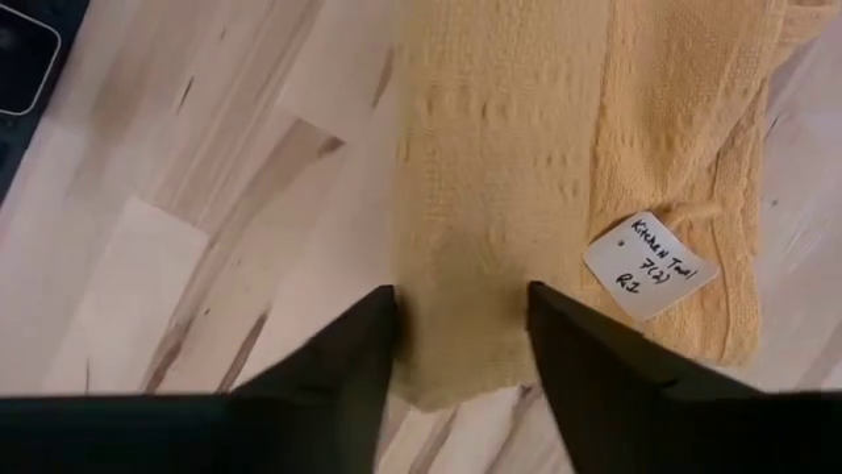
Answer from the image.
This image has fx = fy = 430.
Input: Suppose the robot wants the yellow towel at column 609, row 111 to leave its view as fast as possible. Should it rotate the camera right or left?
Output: Left
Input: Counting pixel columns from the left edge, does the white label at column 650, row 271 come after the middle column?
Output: Yes
